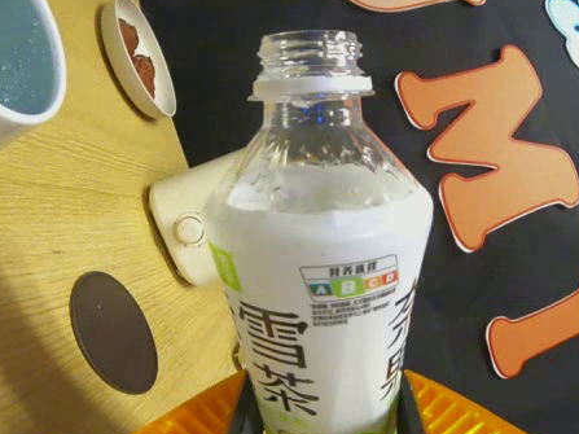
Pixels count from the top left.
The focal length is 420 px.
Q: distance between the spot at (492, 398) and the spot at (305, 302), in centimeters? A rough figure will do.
73 cm
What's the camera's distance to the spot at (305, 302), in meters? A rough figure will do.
0.09 m
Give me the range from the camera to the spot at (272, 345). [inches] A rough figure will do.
4 in
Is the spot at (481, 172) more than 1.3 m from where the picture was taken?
No
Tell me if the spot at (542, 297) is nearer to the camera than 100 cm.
Yes
